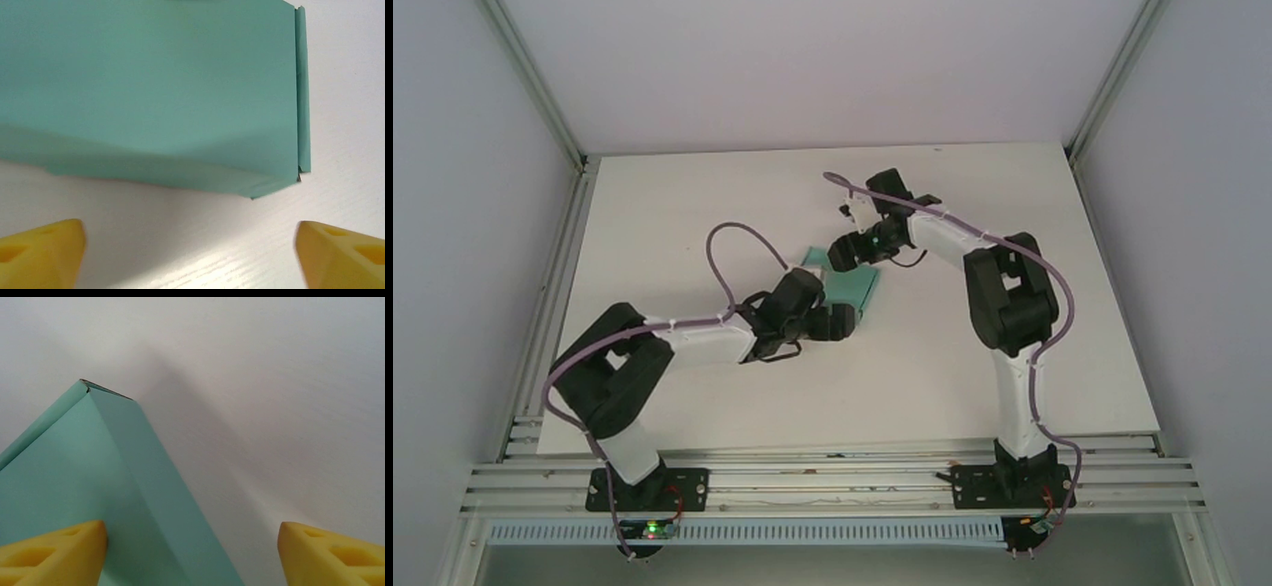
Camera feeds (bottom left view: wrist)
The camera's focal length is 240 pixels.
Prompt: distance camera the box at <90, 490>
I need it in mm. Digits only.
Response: 91

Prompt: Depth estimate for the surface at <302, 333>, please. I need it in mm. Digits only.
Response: 107

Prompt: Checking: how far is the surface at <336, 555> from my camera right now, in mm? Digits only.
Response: 69

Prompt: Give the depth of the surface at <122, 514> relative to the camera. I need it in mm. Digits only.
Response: 88

